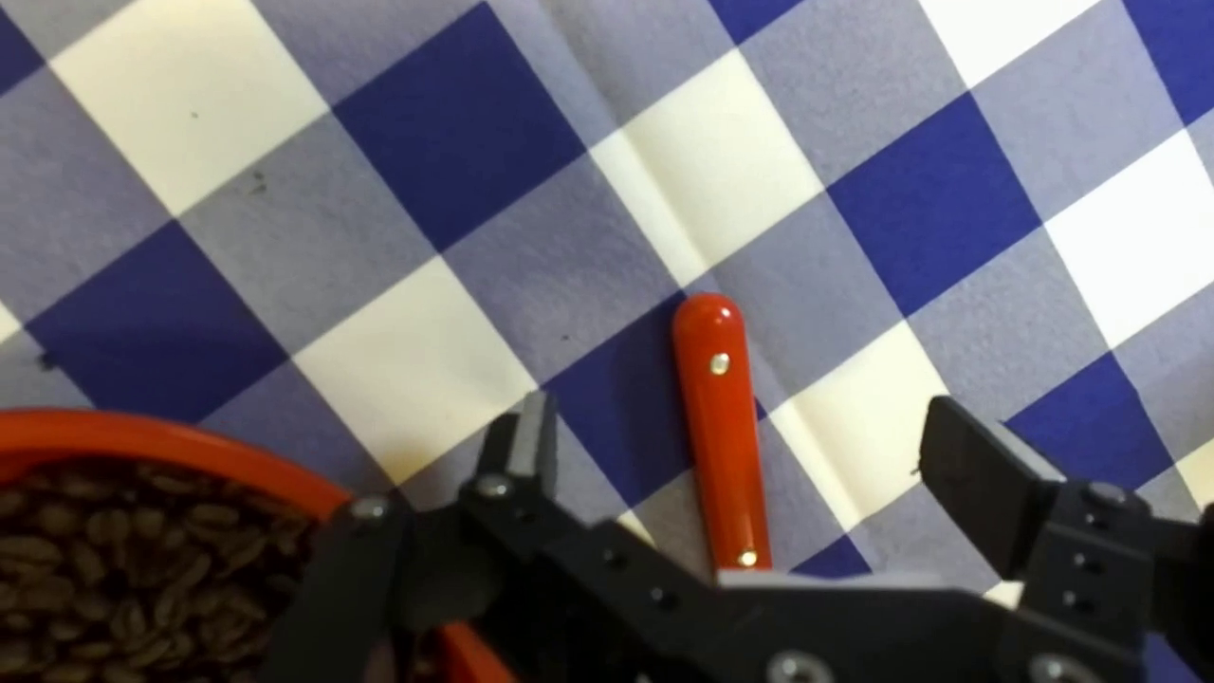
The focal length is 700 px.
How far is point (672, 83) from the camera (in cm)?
16.6
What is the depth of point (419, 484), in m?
0.173
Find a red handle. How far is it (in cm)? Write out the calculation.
Location: (709, 328)
Endpoints: (703, 293), (739, 568)
Span in pixels = √((739 - 703)² + (568 - 293)²) = 277 px
Actual span ≈ 7.0 cm
Depth = focal length · actual span / span in pixels = 700 · 7.0 / 277 = 17.7 cm
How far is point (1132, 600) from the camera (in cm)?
8.4
